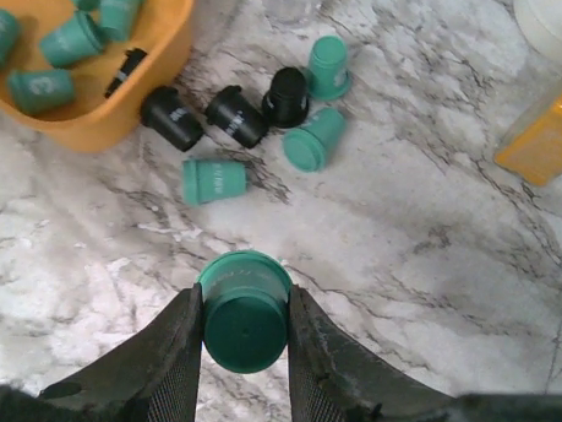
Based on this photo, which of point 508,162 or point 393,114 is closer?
point 508,162

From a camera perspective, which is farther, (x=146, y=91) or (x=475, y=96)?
(x=475, y=96)

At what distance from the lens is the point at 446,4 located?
0.419 metres

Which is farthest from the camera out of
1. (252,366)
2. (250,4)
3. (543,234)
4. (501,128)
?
(250,4)

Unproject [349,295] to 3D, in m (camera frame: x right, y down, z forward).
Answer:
(0.048, 0.060, 0.340)

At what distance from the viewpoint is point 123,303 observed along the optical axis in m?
0.332

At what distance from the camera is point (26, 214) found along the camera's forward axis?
0.351m

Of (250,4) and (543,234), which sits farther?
(250,4)

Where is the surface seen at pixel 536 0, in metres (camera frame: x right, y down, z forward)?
(0.192, -0.157, 0.382)

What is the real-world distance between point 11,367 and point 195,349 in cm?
27.2

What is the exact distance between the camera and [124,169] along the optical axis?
1.195 ft

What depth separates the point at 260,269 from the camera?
0.158m

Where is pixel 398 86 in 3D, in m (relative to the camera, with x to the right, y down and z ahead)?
(0.093, -0.098, 0.394)

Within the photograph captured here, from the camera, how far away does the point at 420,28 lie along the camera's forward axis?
0.411 meters

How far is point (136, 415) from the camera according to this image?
2.36 inches

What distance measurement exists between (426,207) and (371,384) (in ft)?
0.994

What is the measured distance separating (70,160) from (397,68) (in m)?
0.268

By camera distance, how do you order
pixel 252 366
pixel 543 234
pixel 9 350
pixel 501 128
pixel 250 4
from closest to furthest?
pixel 252 366, pixel 9 350, pixel 543 234, pixel 501 128, pixel 250 4

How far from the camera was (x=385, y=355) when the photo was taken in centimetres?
32.8

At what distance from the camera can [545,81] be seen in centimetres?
39.8

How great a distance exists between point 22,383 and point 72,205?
13.1 cm

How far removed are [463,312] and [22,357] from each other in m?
0.310

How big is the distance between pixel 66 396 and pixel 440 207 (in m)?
0.332
